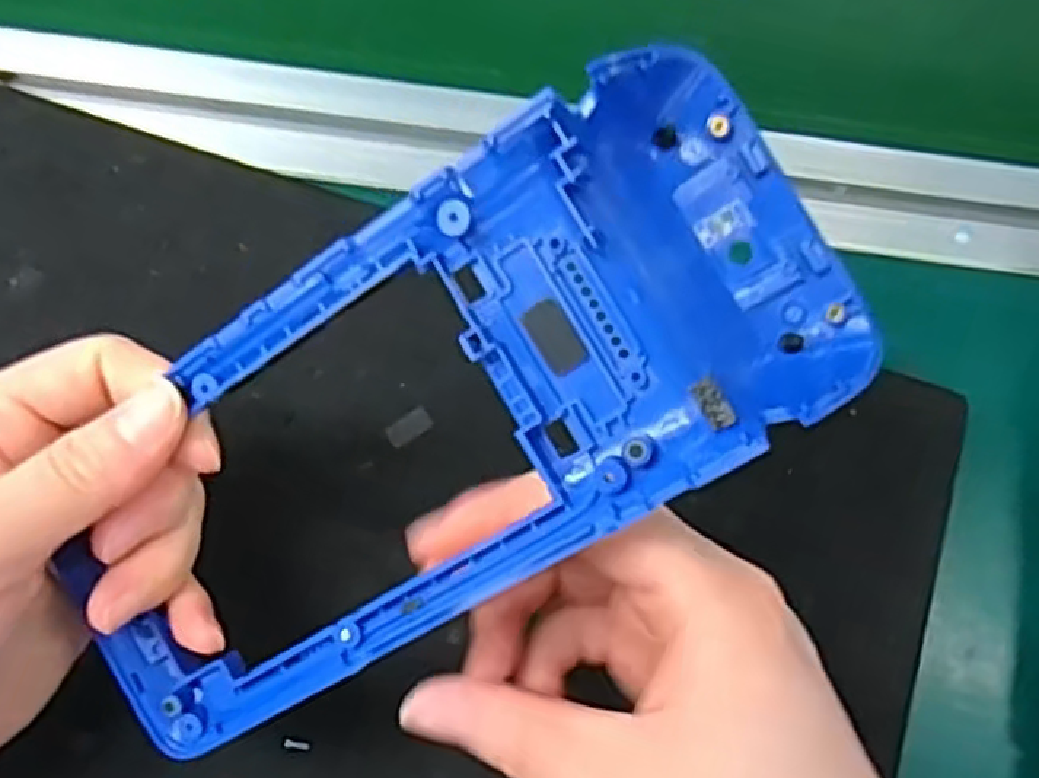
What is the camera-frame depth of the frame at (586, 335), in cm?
22.7
